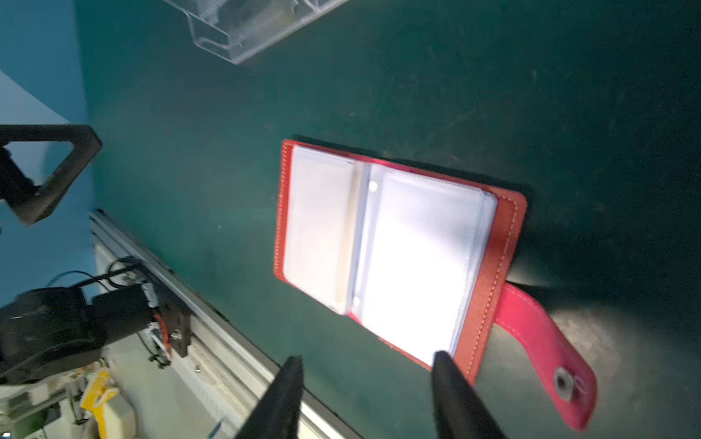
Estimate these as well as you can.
Q: Pixel (524, 151) — depth? Tell me briefly.
A: I'd say 4.8 in.
Q: Along the optical axis, what's the offset from pixel (525, 122) to pixel (98, 299)? Tell me briefly.
A: It's 9.7 in farther away.
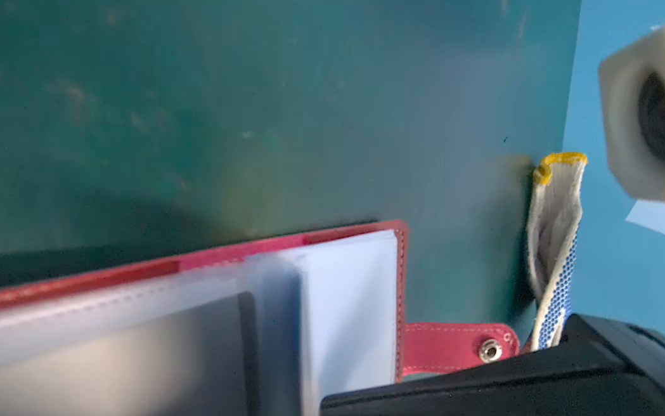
Q: Pixel (522, 75) — depth? Tell me briefly.
A: I'd say 12.4 in.
Q: Along the optical axis, what's the offset from pixel (430, 402) to pixel (611, 218)? Tell me briefly.
A: It's 16.7 in farther away.
